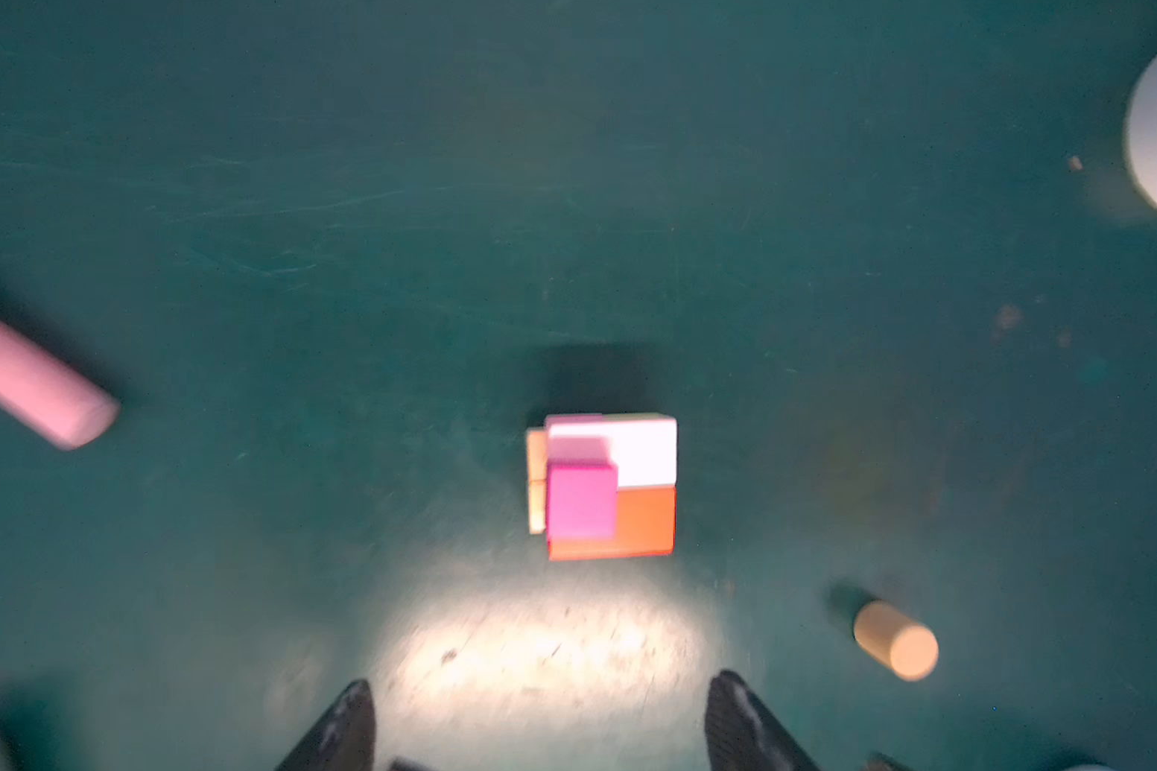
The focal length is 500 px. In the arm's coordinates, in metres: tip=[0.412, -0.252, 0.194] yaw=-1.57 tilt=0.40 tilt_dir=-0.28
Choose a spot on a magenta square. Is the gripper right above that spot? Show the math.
Magenta square: at (580, 483)
Spot straight below the gripper: (496, 476)
Error right in the picture ≈ 0.035 m
Error up in the picture ≈ 0.008 m
Picture right, in the arm's axes = (cos(yaw), sin(yaw)) = (cos(-1.57), sin(-1.57)) = (0.001, -1.000)
Picture up, in the arm's axes = (-sin(yaw), cos(yaw)) = (1.000, 0.001)
Move = error right * picture right + error up * picture up = 0.035 * (0.001, -1.000) + 0.008 * (1.000, 0.001) = (0.008, -0.035) m
Target = tip + move = (0.412, -0.252) + (0.008, -0.035) = (0.420, -0.287) m
Distance to move = sqrt(0.008^2 + (-0.035)^2) = 0.036 m
Lined up (within 0.02 m)? 0.036 >= 0.02, so no
